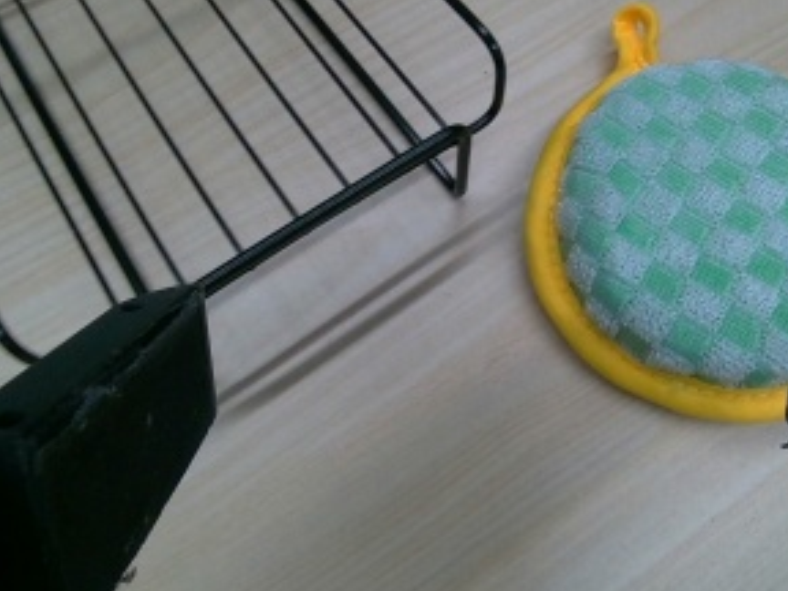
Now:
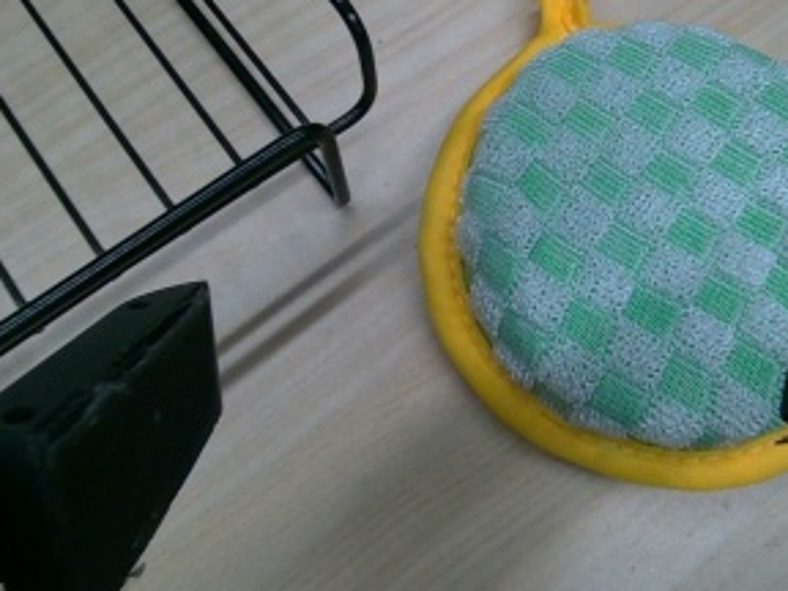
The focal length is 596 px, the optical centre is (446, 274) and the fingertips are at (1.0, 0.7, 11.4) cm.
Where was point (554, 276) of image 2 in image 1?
[635, 245]
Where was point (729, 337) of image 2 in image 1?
[774, 296]
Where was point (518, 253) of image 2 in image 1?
[609, 226]
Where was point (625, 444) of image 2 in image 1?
[690, 383]
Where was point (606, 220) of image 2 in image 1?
[676, 206]
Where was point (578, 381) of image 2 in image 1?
[656, 324]
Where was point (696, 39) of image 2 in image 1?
[745, 73]
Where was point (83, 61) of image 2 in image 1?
[226, 99]
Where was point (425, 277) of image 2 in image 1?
[528, 252]
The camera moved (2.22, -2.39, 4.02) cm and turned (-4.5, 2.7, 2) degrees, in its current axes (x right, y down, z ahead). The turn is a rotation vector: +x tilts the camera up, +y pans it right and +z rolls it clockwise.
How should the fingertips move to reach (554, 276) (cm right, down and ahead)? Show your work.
Same point in image 1: (635, 245)
Lens distortion: small
Without the rotation = (635, 245) rotated by (4.5, -2.7, -2) degrees = (604, 192)
Parallax in y = 192 - 276 = -84 px
Pixels from centre = 192 - 274 = -82 px
Depth = (focal length * move down - pixels from centre * move ahead) / parallax = (596 * (-2.39) - (-82) * 4.02) / (-84) = (-1424.44 - (-329.64)) / (-84) = -1094.8 / (-84) = 13.0 cm
Right of the camera = (x - centre x) * depth / focal length = (554 - 446) * 13.0 / 596 = 2.4 cm
Down from the camera = (y - centre y) * depth / focal length = (276 - 274) * 13.0 / 596 = 0.0 cm
From the fingertips = (right, down, depth) - fingertips = (2.4, 0.0, 13.0) - (1.0, 0.7, 11.4) = (1.4, -0.7, 1.6) cm
Between the fingers? no
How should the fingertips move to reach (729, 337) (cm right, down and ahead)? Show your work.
Same point in image 1: (774, 296)
Lens distortion: small
Without the rotation = (774, 296) rotated by (4.5, -2.7, -2) degrees = (738, 238)
Parallax in y = 238 - 337 = -99 px
Pixels from centre = 238 - 274 = -36 px
Depth = (focal length * move down - pixels from centre * move ahead) / parallax = (596 * (-2.39) - (-36) * 4.02) / (-99) = (-1424.44 - (-144.72)) / (-99) = -1279.72 / (-99) = 12.9 cm
Right of the camera = (x - centre x) * depth / focal length = (729 - 446) * 12.9 / 596 = 6.1 cm
Down from the camera = (y - centre y) * depth / focal length = (337 - 274) * 12.9 / 596 = 1.4 cm
From the fingertips = (right, down, depth) - fingertips = (6.1, 1.4, 12.9) - (1.0, 0.7, 11.4) = (5.1, 0.7, 1.5) cm
Between the fingers? no
